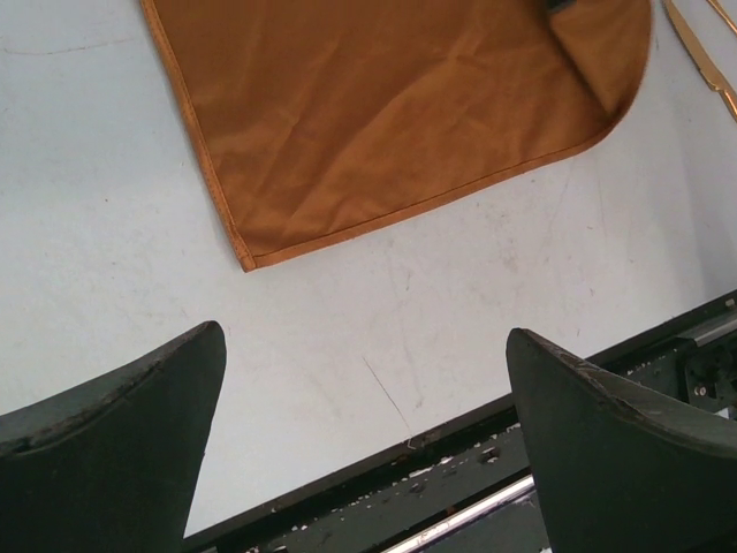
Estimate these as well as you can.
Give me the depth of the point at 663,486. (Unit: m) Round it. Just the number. 0.07
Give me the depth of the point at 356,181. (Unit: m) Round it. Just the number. 0.35
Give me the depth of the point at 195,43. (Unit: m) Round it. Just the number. 0.31
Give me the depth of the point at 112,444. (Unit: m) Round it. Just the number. 0.09
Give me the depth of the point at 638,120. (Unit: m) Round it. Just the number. 0.47
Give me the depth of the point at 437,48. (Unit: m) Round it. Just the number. 0.38
